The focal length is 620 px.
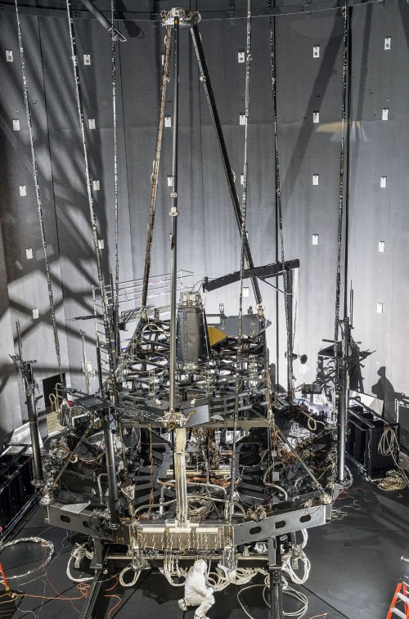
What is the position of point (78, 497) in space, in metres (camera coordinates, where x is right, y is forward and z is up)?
(-1.63, 8.00, -2.43)

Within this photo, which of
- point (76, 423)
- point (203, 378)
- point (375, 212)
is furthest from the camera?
point (375, 212)

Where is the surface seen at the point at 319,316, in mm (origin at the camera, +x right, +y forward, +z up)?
(2461, 13258, -158)

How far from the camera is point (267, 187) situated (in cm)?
1314

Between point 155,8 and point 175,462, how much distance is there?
31.9 ft

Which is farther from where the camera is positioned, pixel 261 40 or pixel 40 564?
pixel 261 40

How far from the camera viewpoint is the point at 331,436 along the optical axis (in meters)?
9.63

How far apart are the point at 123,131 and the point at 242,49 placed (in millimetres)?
2955

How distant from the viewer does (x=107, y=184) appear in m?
12.9

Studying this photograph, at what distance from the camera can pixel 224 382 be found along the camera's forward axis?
7.65 meters

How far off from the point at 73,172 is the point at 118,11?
11.0 feet

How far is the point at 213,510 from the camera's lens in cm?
758

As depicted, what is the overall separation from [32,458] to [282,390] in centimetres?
577

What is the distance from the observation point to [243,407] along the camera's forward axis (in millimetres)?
7324

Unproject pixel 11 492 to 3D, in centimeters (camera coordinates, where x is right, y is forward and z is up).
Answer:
(-302, 968, -286)

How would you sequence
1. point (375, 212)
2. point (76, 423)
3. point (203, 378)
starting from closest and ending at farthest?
point (203, 378), point (76, 423), point (375, 212)

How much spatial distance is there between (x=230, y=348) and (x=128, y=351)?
146 centimetres

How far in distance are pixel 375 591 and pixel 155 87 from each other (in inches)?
397

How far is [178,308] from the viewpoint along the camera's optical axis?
7.82 metres

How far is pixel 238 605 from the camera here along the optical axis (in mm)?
7625

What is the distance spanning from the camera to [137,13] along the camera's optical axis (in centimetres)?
1252

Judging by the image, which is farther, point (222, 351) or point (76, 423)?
point (76, 423)

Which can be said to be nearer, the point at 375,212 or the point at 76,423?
the point at 76,423
